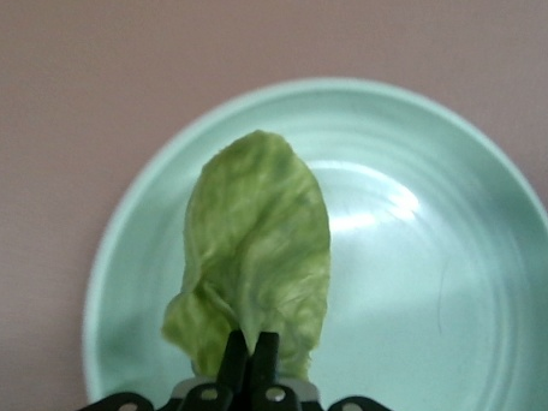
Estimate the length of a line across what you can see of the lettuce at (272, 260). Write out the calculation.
Physical span ≈ 5.5 cm
Opposite edges: (184, 242), (329, 273)
Span in the image = √((329 - 184)² + (273 - 242)²) = 148 px
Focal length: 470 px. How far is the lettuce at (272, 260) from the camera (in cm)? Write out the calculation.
Distance = focal length · physical span / span in the image = 470 · 5.5 / 148 = 17.5 cm
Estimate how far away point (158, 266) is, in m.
0.190
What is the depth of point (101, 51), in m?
0.202
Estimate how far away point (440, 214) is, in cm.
21.0
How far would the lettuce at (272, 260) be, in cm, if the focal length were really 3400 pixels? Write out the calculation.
Distance = focal length · physical span / span in the image = 3400 · 5.5 / 148 = 126.4 cm
